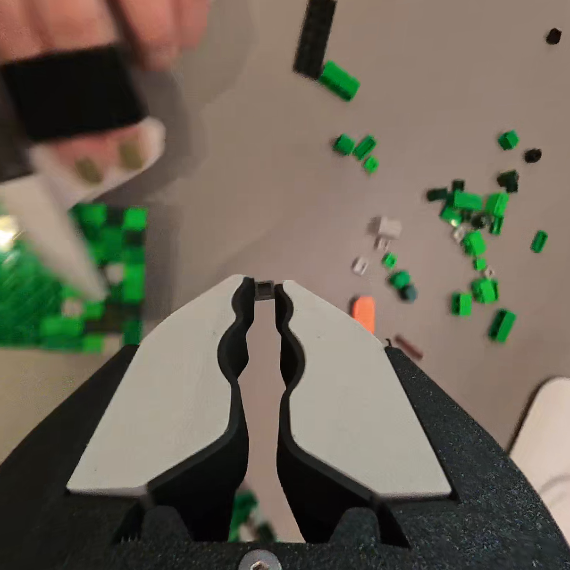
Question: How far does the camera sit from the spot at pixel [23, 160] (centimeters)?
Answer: around 11.9 centimeters

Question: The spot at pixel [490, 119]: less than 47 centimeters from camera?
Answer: yes

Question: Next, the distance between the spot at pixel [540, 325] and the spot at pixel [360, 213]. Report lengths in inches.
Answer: around 7.3 inches

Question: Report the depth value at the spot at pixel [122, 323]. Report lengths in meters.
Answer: around 0.164 meters

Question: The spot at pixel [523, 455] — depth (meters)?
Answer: around 0.310 meters

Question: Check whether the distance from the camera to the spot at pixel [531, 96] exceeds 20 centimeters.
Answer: yes

